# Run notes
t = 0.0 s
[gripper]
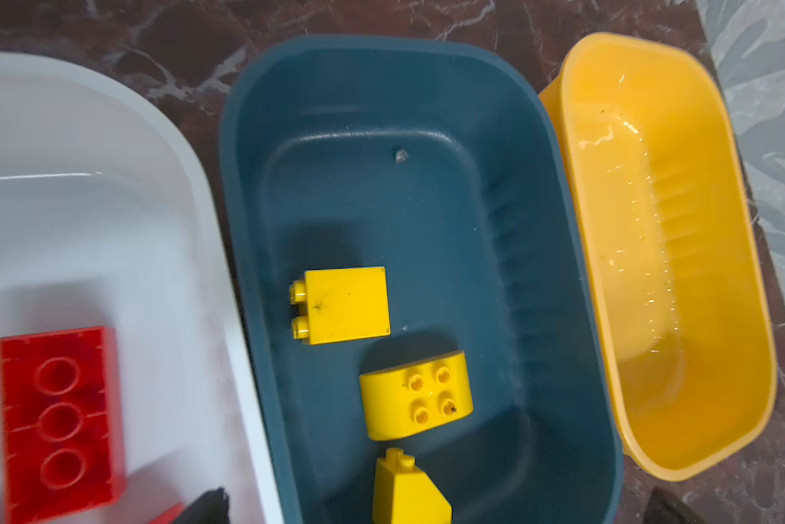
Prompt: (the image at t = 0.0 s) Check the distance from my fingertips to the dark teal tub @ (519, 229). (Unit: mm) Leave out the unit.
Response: 184

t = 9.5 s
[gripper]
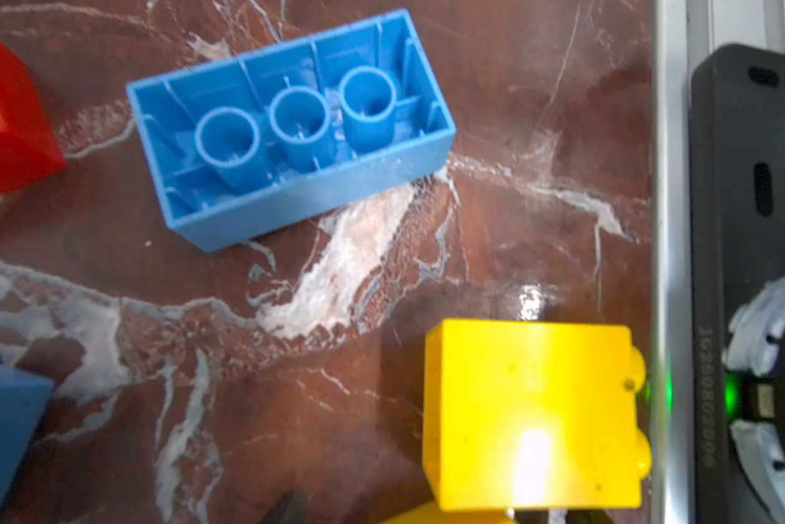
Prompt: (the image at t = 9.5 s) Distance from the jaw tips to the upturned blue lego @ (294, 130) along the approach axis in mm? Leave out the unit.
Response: 44

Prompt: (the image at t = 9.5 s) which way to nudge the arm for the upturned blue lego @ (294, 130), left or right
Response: left

